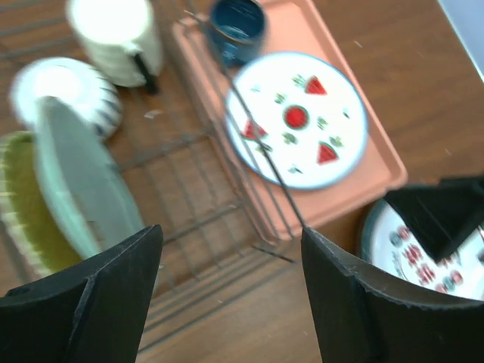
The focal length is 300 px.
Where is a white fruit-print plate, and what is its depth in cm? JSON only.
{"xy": [308, 111], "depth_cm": 42.9}
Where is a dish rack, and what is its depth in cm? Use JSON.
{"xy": [219, 256], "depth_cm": 38.8}
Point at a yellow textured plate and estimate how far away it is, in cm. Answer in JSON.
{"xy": [34, 232], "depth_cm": 20.4}
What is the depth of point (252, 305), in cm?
38.4
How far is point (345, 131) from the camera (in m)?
0.430
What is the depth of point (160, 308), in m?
0.362
